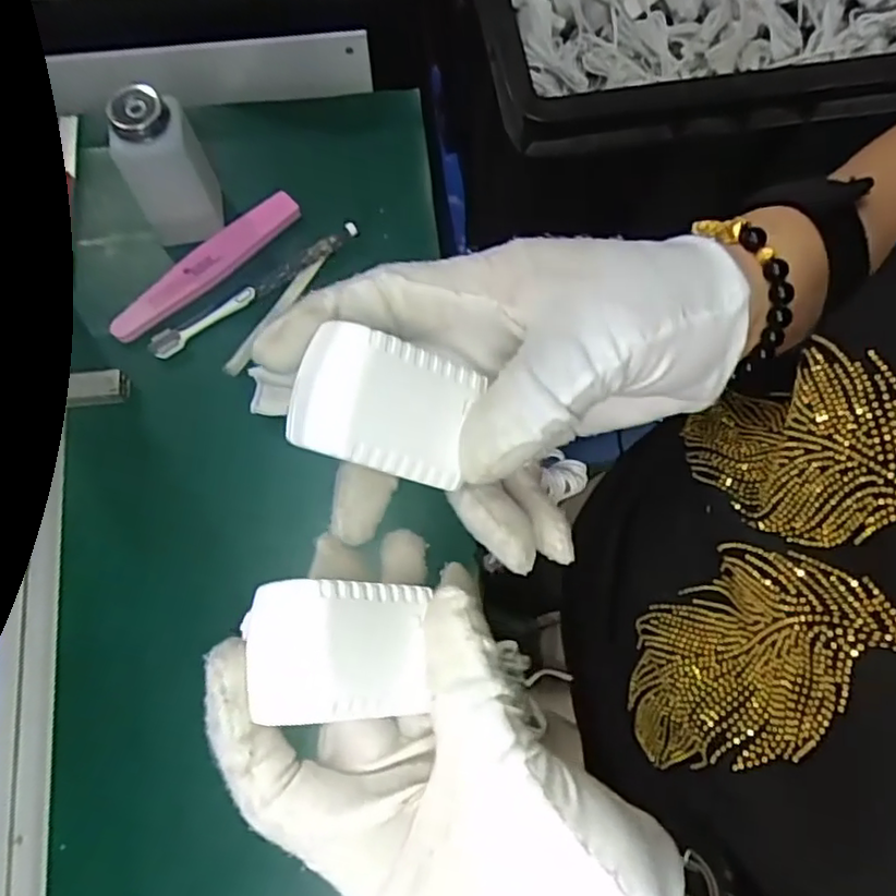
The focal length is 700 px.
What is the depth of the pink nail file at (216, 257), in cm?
55.3
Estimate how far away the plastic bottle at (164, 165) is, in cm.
52.0
